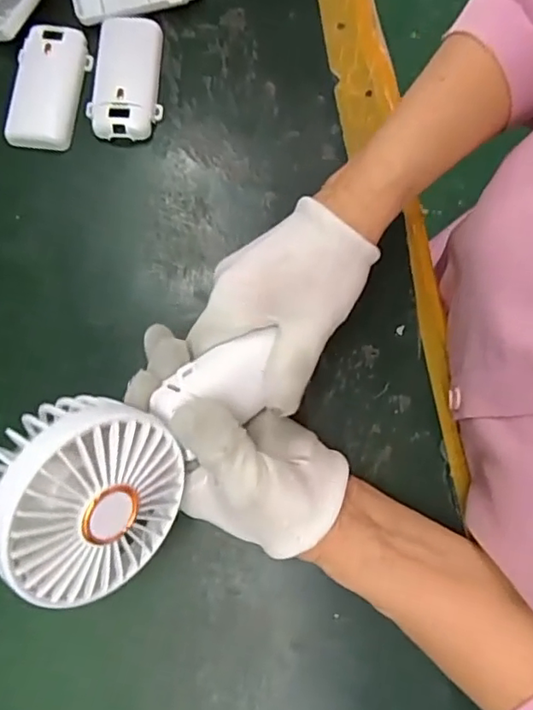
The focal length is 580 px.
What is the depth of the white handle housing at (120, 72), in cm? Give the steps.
Endpoints: (126, 17), (126, 140)
Actual size ≈ 8.8 cm
Size in the image = 140 - 17 = 123 px
Distance = focal length · actual size / size in the image = 580 · 8.8 / 123 = 41.5 cm
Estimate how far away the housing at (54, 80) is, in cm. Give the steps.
Endpoints: (60, 26), (37, 149)
Actual size ≈ 8.9 cm
Size in the image = √((60 - 37)² + (149 - 26)²) = 125 px
Distance = focal length · actual size / size in the image = 580 · 8.9 / 125 = 41.3 cm
